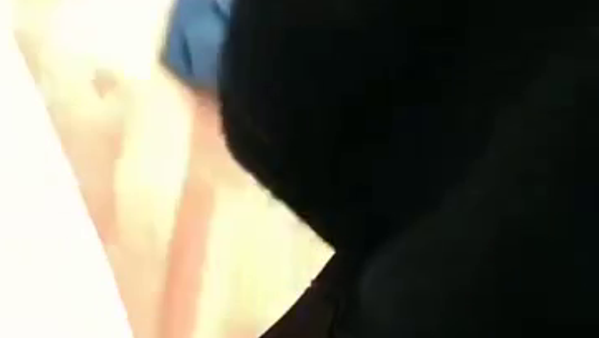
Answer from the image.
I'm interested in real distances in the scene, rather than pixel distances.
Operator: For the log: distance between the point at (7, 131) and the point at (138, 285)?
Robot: approximately 13.3 cm
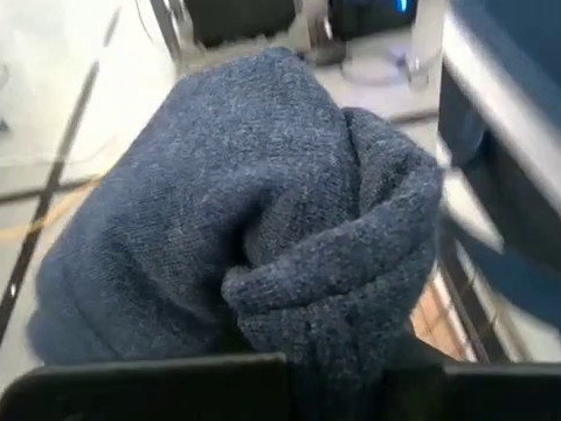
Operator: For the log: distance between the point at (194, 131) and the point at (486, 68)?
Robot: approximately 14.6 cm
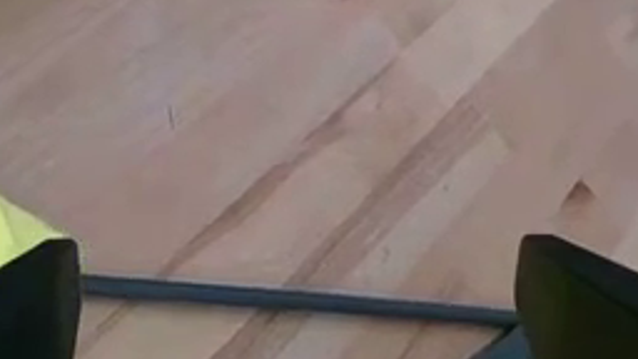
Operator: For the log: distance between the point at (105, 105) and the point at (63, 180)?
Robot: approximately 4.8 cm
